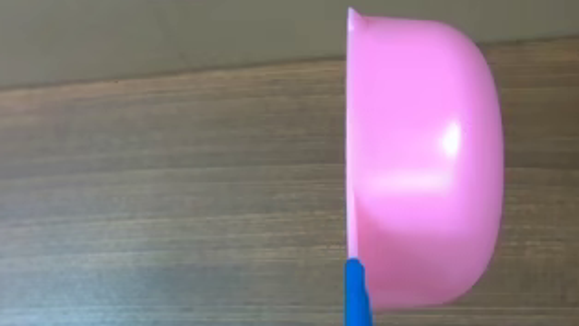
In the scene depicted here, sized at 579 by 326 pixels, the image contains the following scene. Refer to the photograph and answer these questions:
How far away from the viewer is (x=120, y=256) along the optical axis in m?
0.460

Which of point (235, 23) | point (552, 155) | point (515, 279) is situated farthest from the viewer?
point (235, 23)

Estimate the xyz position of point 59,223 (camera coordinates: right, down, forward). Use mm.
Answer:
(-174, 47, 491)

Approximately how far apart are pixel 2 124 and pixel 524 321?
46.8 cm

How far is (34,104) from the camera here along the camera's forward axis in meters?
0.568

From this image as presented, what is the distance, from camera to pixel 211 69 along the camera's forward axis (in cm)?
53.1

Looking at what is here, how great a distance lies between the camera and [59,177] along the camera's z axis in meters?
0.516

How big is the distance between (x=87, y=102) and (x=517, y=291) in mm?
393

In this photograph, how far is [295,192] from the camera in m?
0.444

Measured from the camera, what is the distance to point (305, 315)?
1.292ft

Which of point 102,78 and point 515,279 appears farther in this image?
point 102,78

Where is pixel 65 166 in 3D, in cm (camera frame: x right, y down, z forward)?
(-18.0, 0.3, 52.0)

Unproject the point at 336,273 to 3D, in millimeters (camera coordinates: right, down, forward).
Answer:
(33, 75, 403)

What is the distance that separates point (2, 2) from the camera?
19.49 inches

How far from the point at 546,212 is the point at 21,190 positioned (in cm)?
41.1

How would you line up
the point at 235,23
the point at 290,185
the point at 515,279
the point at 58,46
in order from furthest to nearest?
the point at 58,46 → the point at 235,23 → the point at 290,185 → the point at 515,279

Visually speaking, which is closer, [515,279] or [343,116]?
[515,279]

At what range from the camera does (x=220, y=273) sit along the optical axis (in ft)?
1.404

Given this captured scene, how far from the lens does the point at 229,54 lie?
51.6 cm

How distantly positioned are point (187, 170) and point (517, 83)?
263mm

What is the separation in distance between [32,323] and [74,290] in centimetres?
3.6

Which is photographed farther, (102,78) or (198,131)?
(102,78)

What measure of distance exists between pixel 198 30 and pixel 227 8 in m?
0.037
